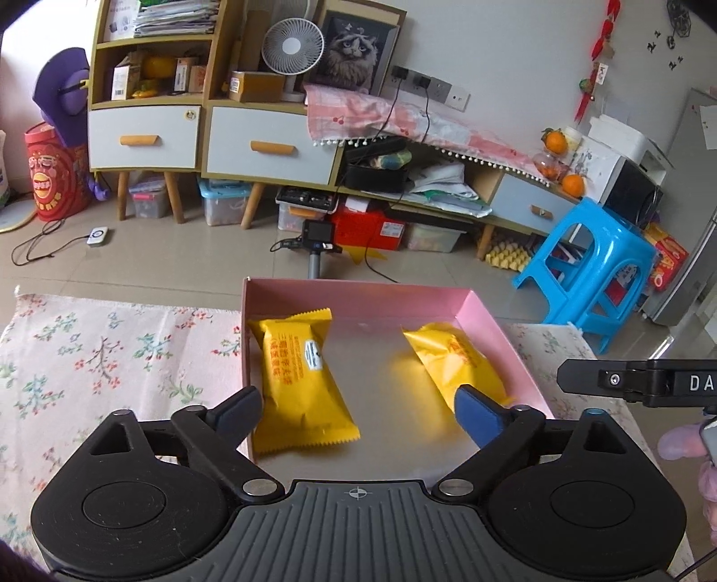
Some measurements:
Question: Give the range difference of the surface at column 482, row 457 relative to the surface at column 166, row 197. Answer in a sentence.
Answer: That's about -82.5 centimeters.

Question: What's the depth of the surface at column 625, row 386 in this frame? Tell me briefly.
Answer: 11.6 centimeters.

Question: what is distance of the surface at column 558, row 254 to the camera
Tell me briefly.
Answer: Roughly 126.1 centimeters from the viewpoint.

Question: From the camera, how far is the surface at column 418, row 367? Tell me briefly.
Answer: 32.2 centimeters from the camera.

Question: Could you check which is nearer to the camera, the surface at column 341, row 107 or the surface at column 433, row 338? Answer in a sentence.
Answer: The nearer one is the surface at column 433, row 338.

